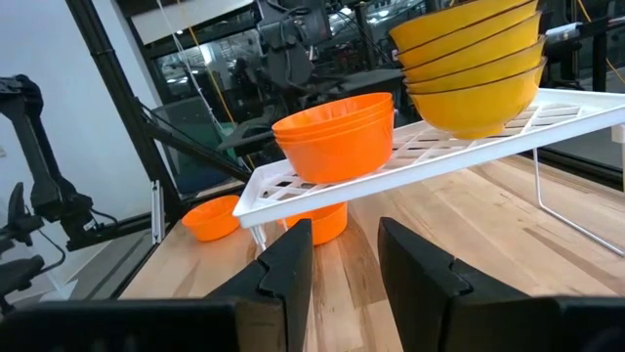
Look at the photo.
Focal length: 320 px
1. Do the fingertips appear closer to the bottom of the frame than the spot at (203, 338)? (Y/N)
N.
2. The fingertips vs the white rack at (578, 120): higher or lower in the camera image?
In the camera image, the fingertips appear lower than the white rack at (578, 120).
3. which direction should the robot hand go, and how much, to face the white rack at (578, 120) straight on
Pointing the fingers straight at the white rack at (578, 120) calls for a shift of 8.1 inches to the right and 0.3 inches up.
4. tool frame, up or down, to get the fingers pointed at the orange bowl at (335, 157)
To aim directly at the orange bowl at (335, 157), the end effector must shift, in its own frame, down.
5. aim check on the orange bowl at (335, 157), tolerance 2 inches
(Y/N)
Y
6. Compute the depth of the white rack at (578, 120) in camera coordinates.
The camera sees the white rack at (578, 120) at a depth of 10.1 inches.
